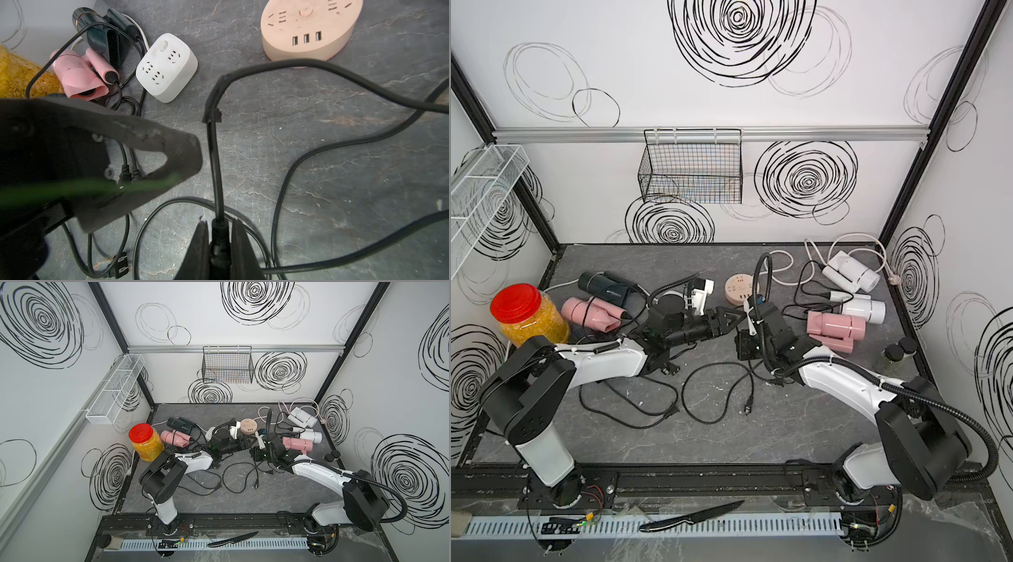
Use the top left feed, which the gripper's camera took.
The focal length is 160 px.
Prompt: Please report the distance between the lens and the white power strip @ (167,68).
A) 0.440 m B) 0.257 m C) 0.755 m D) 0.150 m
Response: B

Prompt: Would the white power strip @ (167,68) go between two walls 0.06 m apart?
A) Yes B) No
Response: B

